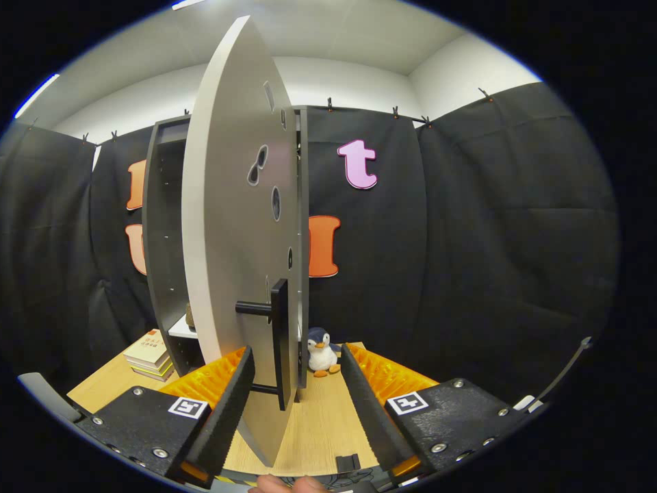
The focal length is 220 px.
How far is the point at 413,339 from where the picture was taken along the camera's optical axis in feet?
3.629

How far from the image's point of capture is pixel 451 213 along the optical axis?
981 mm

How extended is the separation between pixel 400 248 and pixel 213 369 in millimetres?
1052

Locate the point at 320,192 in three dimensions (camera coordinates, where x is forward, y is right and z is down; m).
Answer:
(0.997, -0.030, -0.284)

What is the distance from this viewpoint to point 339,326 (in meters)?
1.036

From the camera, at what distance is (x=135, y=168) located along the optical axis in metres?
0.767

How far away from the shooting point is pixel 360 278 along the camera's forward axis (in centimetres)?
103.9

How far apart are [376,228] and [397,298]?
41.7 centimetres

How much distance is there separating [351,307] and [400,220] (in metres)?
0.532

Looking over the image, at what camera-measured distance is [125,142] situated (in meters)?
0.737

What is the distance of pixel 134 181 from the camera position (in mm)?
771

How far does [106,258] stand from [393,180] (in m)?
1.557

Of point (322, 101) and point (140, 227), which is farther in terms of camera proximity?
point (322, 101)

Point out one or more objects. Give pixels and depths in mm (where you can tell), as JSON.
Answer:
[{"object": "white shelf", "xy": [183, 329], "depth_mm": 448}, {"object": "table", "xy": [321, 425]}, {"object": "toy penguin", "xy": [321, 352], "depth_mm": 653}, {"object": "tall dark shoe cabinet", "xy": [165, 226], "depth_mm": 480}]

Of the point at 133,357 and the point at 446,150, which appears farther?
the point at 446,150

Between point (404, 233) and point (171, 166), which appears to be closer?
point (171, 166)

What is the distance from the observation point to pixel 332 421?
1.454ft

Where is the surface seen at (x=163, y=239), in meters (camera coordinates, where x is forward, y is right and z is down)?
(0.471, -0.424, -0.027)
